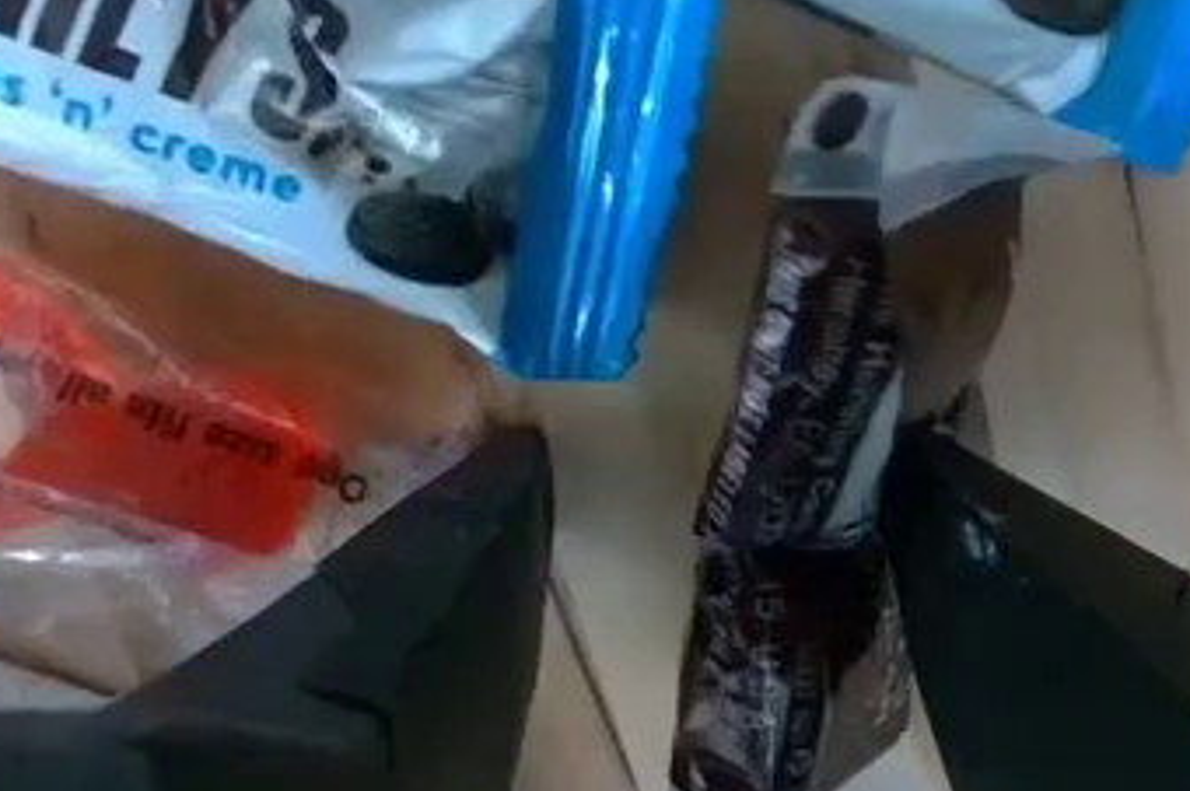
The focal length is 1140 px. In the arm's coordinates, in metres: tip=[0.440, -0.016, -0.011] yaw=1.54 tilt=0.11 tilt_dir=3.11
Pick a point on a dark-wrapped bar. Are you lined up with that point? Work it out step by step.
Dark-wrapped bar: pixel (792, 526)
Spot straight below the gripper: (732, 490)
Gap right in the image ≈ 0.004 m
Gap up in the image ≈ 0.004 m
Image right, in the arm's axes = (cos(yaw), sin(yaw)) = (cos(1.54), sin(1.54)) = (0.031, 1.000)
Image up, in the arm's axes = (-sin(yaw), cos(yaw)) = (-1.000, 0.031)
Move = gap right × image right + gap up × image up = 0.004 × (0.031, 1.000) + 0.004 × (-1.000, 0.031) = (-0.004, 0.004) m
New position = tip + move = (0.440, -0.016) + (-0.004, 0.004) = (0.436, -0.012) m
Length of the move = √((-0.004)² + 0.004²) = 0.006 m
Lined up (within 0.02 m)? 0.006 < 0.02, so yes
